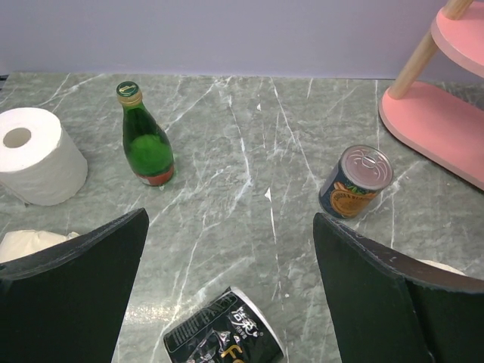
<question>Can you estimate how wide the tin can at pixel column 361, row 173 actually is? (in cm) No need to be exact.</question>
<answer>7 cm</answer>
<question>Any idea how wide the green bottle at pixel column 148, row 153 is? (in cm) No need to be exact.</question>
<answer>5 cm</answer>
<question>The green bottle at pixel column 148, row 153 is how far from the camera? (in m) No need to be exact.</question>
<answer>0.41 m</answer>
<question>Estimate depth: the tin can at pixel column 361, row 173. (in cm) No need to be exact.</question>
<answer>40 cm</answer>
